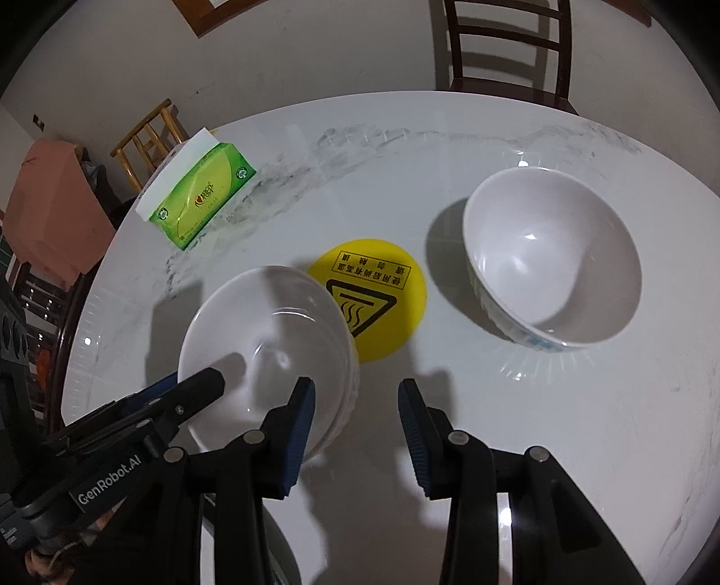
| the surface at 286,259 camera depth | 232 millimetres |
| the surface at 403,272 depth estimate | 197 millimetres |
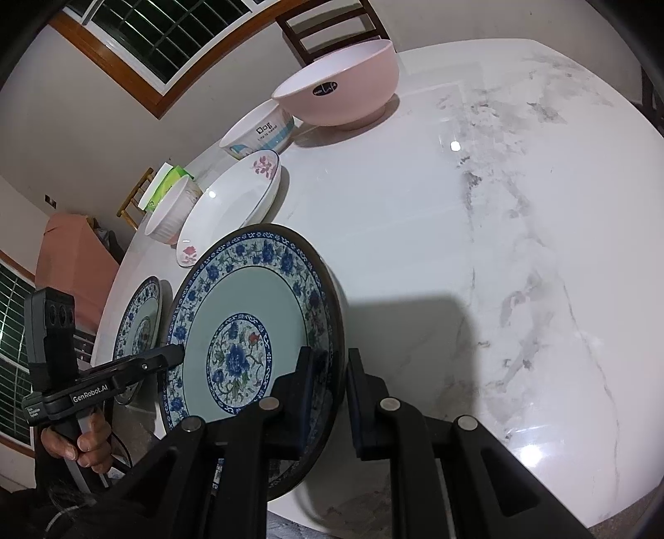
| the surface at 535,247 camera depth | 110 millimetres |
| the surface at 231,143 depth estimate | 273 millimetres |
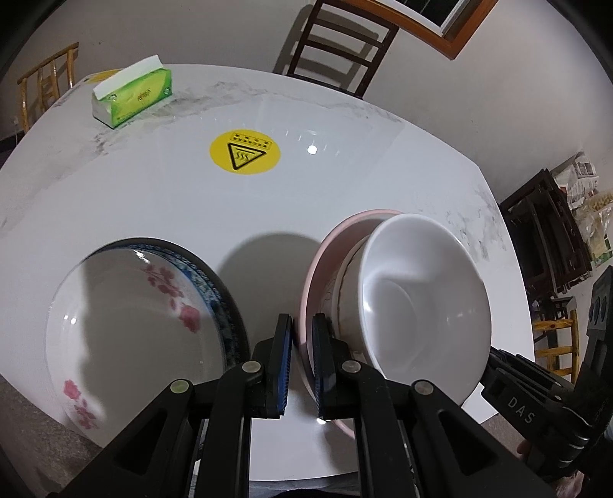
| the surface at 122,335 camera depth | 149 millimetres |
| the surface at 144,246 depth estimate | 169 millimetres |
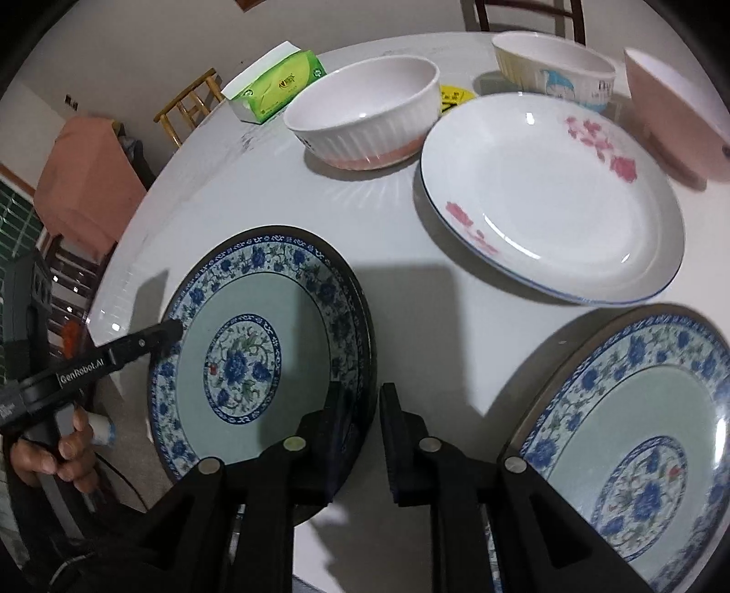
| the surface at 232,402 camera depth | 160 millimetres |
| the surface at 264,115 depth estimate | 301 millimetres |
